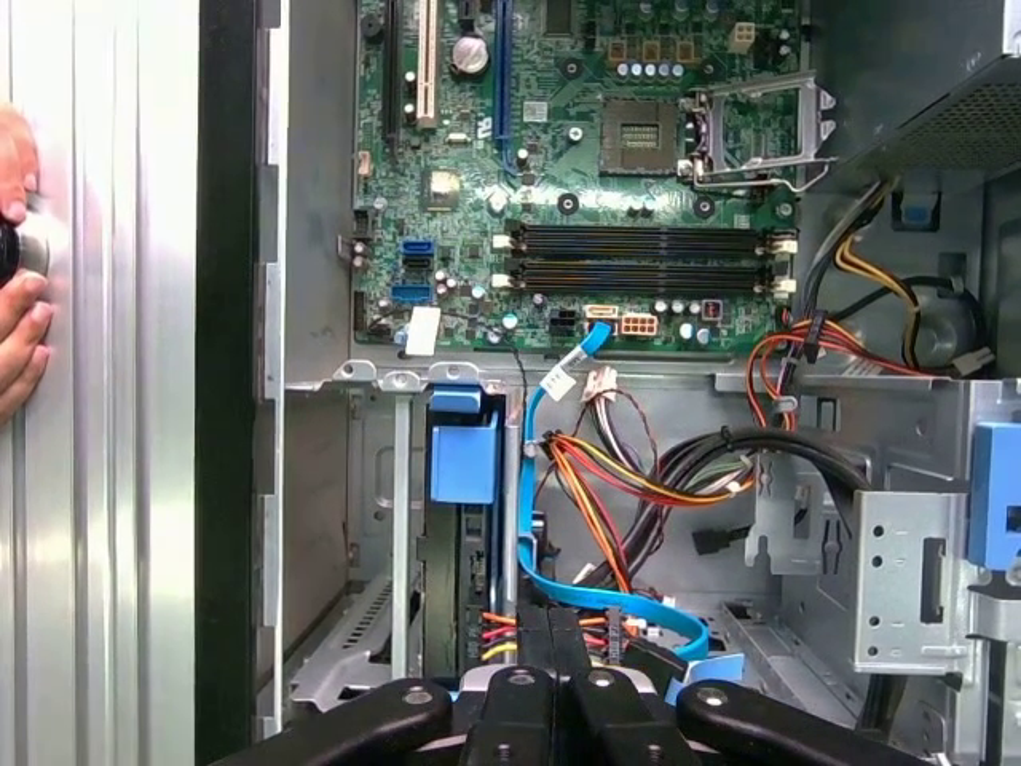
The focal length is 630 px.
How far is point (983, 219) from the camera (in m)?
0.353
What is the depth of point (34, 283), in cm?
36.8
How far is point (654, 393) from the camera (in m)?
0.361
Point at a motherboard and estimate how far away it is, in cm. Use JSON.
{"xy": [571, 163], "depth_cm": 34.9}
